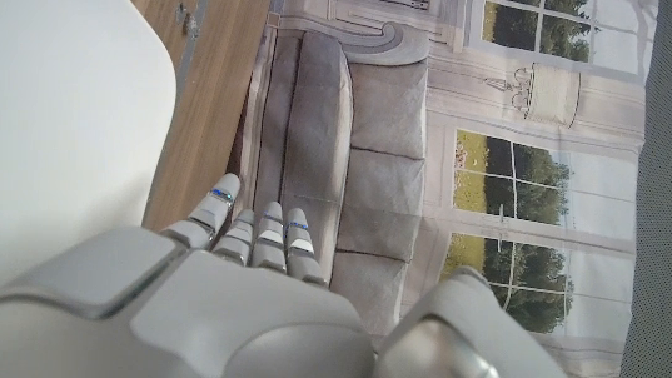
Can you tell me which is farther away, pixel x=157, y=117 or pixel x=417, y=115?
pixel x=417, y=115

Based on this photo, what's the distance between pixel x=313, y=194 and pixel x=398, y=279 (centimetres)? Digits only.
24.0

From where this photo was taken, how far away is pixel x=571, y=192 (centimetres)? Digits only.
62.4

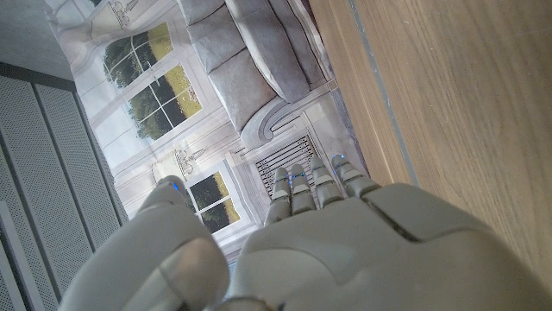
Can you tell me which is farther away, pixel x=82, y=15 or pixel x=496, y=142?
pixel x=82, y=15

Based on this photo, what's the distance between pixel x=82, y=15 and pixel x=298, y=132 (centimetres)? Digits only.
94.6

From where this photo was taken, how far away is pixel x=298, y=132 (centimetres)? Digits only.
61.2

